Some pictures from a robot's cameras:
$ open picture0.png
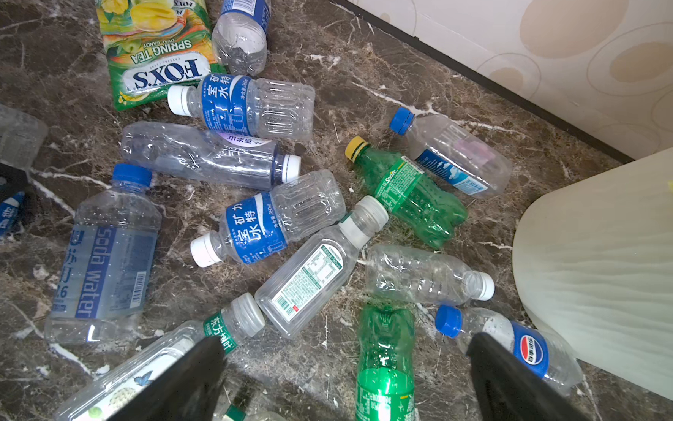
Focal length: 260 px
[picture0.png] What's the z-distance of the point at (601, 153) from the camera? around 0.394 m
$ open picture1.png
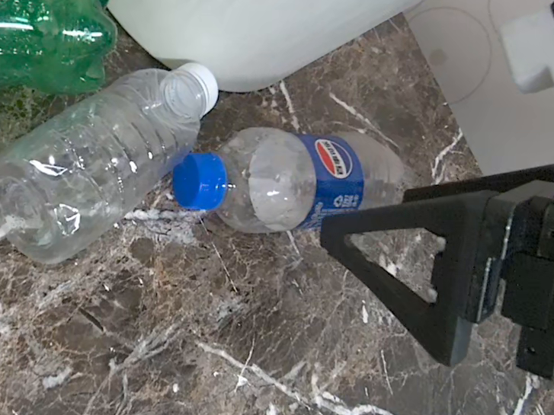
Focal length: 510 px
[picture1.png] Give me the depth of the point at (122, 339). around 0.260 m
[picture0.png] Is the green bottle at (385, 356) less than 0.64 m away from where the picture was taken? yes
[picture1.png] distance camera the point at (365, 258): around 0.272 m
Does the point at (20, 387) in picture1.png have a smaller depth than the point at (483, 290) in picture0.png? yes
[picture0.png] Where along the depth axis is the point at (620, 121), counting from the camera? around 0.382 m
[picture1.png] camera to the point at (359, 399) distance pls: around 0.376 m
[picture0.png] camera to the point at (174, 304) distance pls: around 0.297 m
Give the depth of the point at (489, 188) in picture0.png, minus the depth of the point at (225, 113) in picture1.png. -0.051 m
